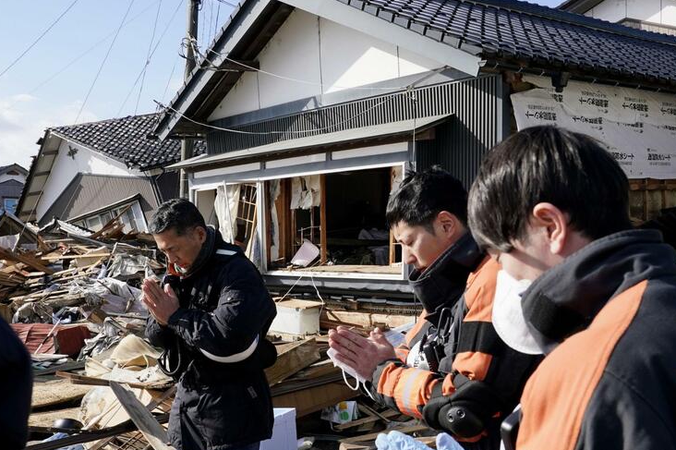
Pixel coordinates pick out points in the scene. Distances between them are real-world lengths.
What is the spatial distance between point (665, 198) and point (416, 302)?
399 cm

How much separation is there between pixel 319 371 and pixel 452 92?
155 inches

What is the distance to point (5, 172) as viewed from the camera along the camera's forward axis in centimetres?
4348

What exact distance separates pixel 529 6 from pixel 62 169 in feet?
56.8

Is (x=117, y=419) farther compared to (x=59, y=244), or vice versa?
(x=59, y=244)

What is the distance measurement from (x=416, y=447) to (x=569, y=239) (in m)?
0.69

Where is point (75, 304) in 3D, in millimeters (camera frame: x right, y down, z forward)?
(-4954, 1500, 12663)

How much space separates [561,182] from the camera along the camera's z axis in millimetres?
1264

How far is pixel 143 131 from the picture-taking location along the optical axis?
74.1ft

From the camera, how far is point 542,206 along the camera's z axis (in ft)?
4.14

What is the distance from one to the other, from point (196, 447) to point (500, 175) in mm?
2677

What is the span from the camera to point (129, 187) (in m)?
20.3

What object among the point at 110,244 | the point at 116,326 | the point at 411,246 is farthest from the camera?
the point at 110,244

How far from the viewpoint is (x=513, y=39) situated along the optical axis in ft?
26.8

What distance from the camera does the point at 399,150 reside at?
27.8 feet

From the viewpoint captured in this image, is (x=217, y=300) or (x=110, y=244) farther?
(x=110, y=244)

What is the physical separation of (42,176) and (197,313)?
23.6 metres

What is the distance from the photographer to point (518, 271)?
1.37m

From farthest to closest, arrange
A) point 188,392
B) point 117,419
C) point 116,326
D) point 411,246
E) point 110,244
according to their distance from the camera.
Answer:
point 110,244 > point 116,326 > point 117,419 > point 188,392 > point 411,246

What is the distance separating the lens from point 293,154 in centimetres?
1009

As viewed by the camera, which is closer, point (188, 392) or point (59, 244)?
point (188, 392)

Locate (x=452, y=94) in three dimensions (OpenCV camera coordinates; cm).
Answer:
(144, -163, 819)

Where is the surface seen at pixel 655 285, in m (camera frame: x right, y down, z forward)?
(0.54, 0.10, 1.10)
